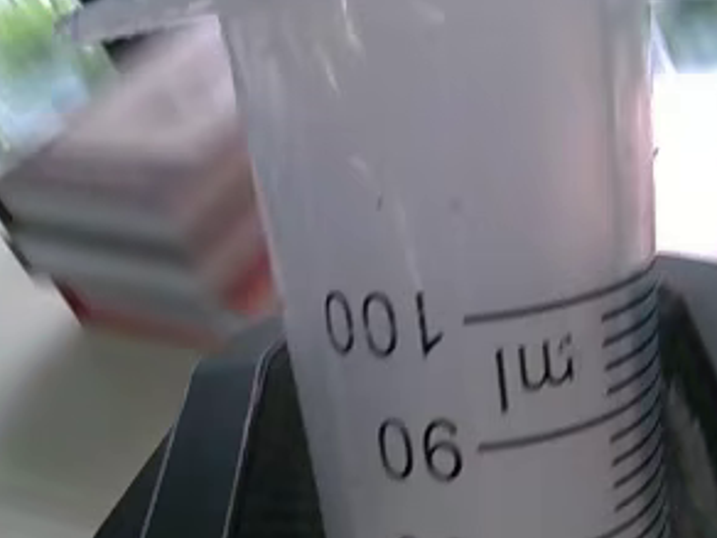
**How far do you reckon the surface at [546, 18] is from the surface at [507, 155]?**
0.010 m

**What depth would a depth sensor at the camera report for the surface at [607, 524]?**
0.078 m

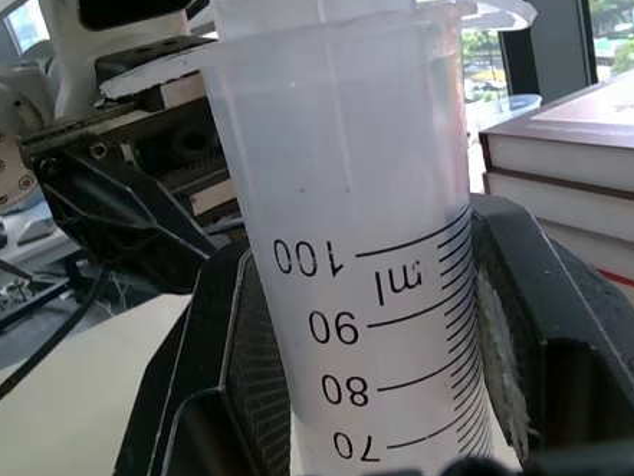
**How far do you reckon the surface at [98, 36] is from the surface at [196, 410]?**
0.147 m

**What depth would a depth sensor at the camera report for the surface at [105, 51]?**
0.177 m

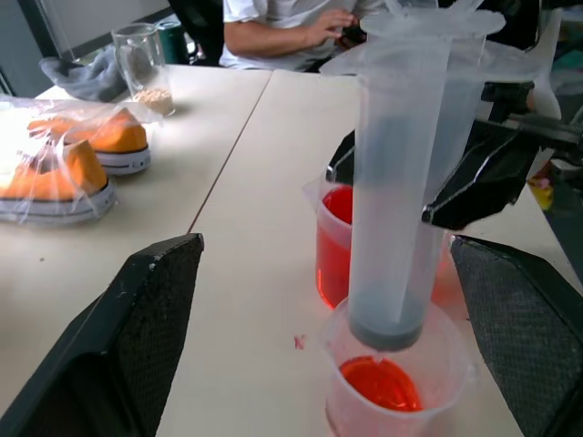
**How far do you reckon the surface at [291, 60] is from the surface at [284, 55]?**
0.053 m

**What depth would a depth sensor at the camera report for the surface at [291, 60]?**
1.062 m

